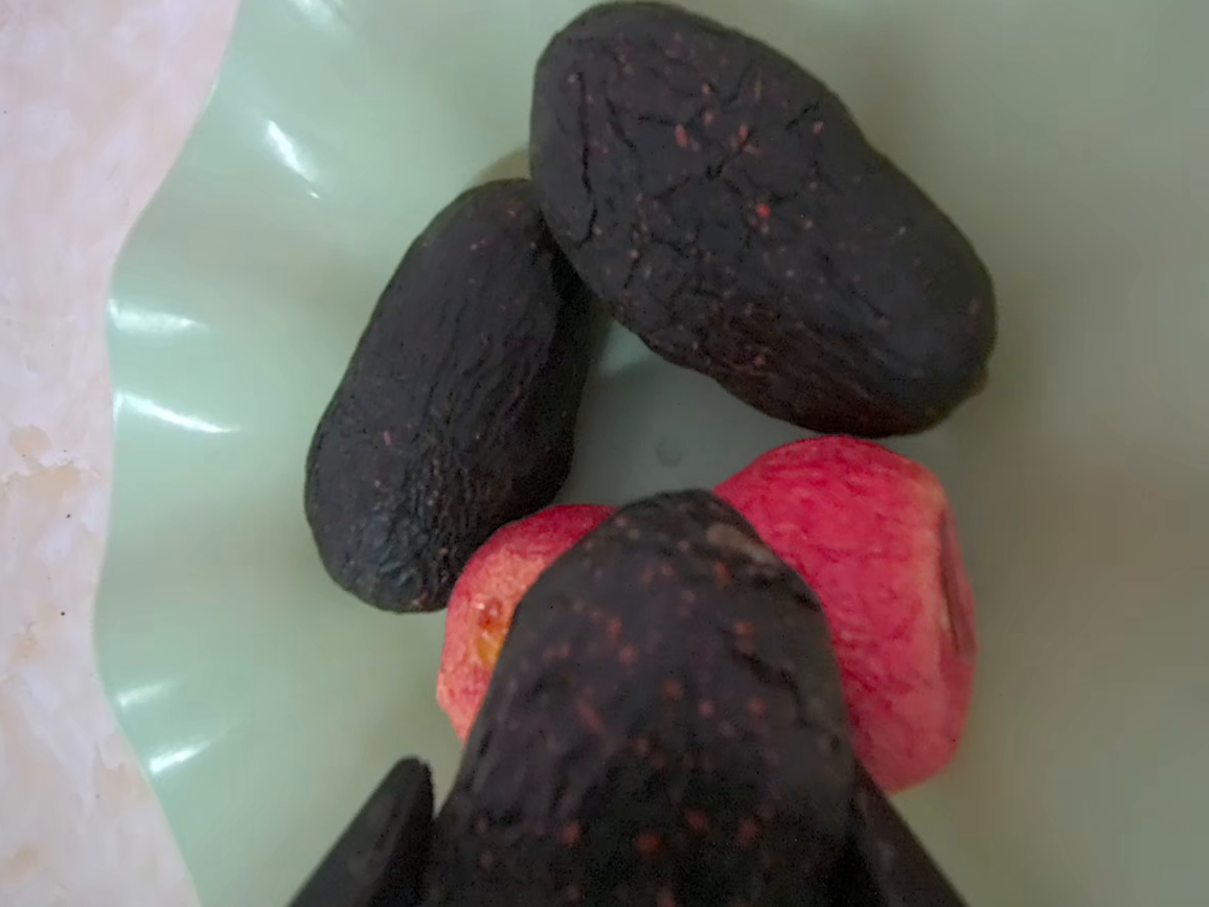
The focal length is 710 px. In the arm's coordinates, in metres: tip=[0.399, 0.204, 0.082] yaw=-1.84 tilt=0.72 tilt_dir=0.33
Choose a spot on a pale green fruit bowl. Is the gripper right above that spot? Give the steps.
Pale green fruit bowl: pixel (1141, 36)
Where the gripper would land: (607, 791)
Error right in the picture ≈ 0.069 m
Error up in the picture ≈ 0.093 m
Picture right, in the arm's axes = (cos(yaw), sin(yaw)) = (cos(-1.84), sin(-1.84)) = (-0.266, -0.964)
Picture up, in the arm's axes = (-sin(yaw), cos(yaw)) = (0.964, -0.266)
Move = error right × picture right + error up × picture up = 0.069 × (-0.266, -0.964) + 0.093 × (0.964, -0.266) = (0.071, -0.091) m
New position = tip + move = (0.399, 0.204) + (0.071, -0.091) = (0.470, 0.113) m
Distance to move = √(0.071² + (-0.091)²) = 0.115 m
Lined up (within 0.02 m)? 0.115 ≥ 0.02, so no
